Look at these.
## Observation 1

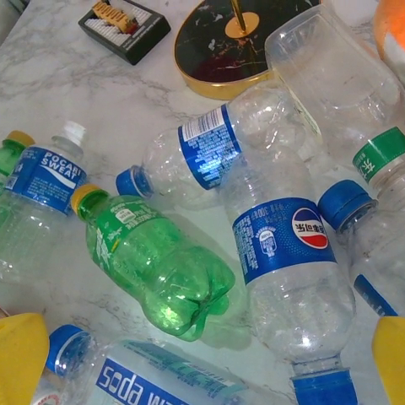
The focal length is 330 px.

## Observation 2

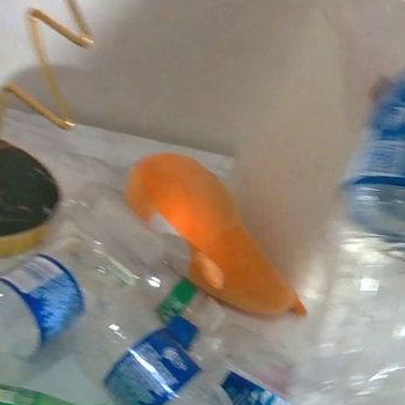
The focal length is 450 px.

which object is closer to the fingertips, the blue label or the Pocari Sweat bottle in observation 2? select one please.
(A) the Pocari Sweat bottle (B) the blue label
A
